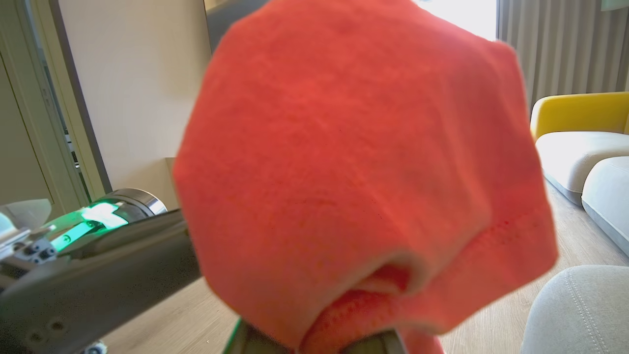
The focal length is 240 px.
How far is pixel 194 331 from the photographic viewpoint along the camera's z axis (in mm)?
789

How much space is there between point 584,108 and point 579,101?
0.241ft

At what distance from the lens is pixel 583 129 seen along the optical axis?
1961 millimetres

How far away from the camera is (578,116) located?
1.975 metres

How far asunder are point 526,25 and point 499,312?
328.8cm

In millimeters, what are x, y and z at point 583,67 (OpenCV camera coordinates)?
(2883, -1182, 2441)

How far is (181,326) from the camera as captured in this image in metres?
0.811

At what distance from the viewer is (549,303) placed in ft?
1.340

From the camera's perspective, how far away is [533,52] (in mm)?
2607

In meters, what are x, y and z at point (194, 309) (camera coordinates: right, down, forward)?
(-0.436, 0.486, 0.883)

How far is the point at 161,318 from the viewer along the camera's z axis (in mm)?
851

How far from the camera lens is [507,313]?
0.735 metres

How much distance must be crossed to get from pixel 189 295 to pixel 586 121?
3113 millimetres

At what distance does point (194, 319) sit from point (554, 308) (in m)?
0.970

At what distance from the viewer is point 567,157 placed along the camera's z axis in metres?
1.418

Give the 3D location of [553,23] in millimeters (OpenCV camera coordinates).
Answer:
(2554, -1642, 2437)

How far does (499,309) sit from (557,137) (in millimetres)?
1716
